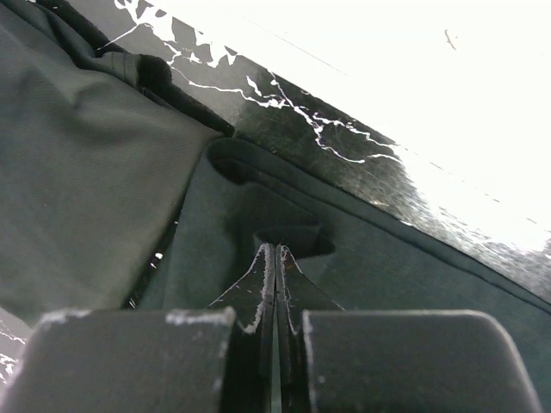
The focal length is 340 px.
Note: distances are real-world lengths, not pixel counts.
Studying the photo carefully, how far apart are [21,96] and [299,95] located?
163mm

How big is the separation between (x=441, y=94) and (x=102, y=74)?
0.565ft

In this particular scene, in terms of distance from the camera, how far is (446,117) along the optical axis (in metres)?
0.17

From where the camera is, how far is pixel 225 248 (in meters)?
0.20

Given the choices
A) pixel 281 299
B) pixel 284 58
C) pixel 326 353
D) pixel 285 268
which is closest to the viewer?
pixel 326 353

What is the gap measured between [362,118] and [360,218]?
55 mm

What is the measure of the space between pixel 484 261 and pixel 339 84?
0.414 ft

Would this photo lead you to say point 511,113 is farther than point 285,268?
Yes

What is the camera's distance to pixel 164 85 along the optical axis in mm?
195

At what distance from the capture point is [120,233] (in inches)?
8.30

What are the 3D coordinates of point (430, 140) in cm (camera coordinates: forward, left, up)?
(17.1, -7.8, 3.6)

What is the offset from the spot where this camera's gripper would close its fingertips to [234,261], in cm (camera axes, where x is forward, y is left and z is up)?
(5.4, 2.5, -1.2)

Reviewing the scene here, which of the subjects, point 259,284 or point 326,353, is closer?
point 326,353

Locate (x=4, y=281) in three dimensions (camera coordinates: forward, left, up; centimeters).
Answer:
(25.7, 21.2, -5.5)

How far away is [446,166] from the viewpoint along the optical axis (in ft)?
0.57

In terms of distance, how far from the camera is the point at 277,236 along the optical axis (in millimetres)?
191

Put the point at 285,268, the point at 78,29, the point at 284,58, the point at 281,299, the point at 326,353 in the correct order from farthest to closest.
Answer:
the point at 78,29 → the point at 284,58 → the point at 285,268 → the point at 281,299 → the point at 326,353

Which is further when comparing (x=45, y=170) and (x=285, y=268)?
(x=45, y=170)

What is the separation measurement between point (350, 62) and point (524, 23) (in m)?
0.07

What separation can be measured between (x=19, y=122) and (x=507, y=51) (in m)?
0.26

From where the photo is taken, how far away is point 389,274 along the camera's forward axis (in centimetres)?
19.5

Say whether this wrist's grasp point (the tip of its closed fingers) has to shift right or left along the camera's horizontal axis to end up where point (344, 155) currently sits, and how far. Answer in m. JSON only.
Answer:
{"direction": "right", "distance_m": 0.038}

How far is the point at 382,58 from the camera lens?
164mm

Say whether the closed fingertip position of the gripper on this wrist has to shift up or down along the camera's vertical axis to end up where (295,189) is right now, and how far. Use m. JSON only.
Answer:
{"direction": "up", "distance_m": 0.031}

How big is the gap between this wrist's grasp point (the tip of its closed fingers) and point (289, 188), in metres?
0.05

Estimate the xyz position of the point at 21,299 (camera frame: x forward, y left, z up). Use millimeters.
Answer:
(260, 201, -70)

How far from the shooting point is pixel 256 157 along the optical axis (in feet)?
0.63
